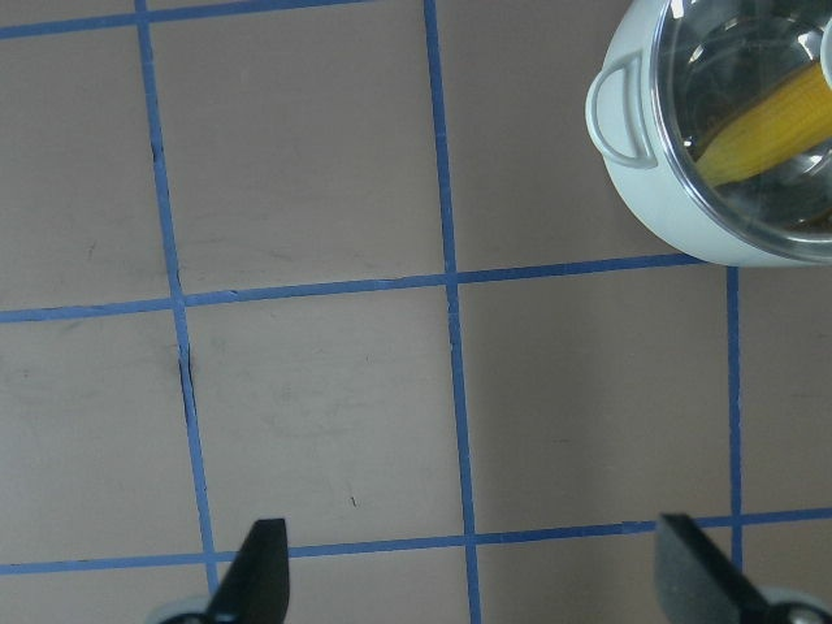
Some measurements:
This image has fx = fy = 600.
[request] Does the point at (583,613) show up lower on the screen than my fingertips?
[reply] Yes.
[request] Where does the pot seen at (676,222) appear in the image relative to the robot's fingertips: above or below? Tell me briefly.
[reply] The pot seen at (676,222) appears above the robot's fingertips in the image.
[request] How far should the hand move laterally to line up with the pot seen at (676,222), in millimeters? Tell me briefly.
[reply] 170 mm right or so.
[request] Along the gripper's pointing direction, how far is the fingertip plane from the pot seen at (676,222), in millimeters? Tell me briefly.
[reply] About 276 mm, forward only.
